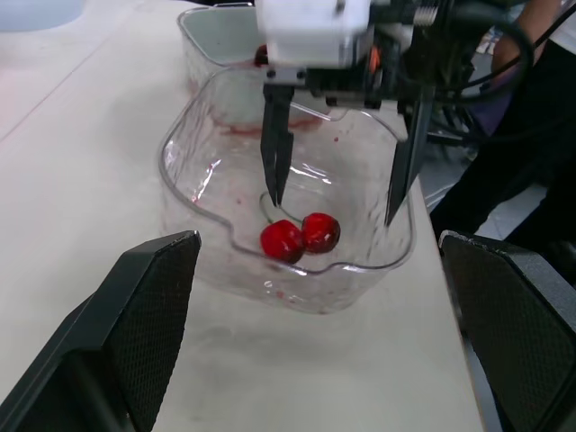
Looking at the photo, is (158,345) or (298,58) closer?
(158,345)

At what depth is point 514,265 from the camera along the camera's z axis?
70 millimetres

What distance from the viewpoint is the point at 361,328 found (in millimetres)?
236

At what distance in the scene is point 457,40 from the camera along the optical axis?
16.5cm

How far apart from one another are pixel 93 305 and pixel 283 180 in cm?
21.0

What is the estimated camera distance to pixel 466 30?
6.27 inches

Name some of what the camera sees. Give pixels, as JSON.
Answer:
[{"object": "clear bowl", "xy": [209, 263]}]

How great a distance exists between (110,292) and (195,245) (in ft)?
0.115

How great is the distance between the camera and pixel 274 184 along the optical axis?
25.7 centimetres

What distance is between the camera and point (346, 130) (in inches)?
14.91

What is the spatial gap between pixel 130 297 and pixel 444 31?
173 millimetres

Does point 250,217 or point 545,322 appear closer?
point 545,322

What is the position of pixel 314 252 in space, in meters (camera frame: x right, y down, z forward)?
(0.018, 0.026, 0.263)

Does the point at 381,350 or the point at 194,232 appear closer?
the point at 194,232

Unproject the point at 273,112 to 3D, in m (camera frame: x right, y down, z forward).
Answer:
(-0.011, -0.065, 0.220)

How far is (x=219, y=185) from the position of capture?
30.7 centimetres

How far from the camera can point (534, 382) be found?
0.064 m

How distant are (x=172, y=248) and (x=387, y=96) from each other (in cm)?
15.1
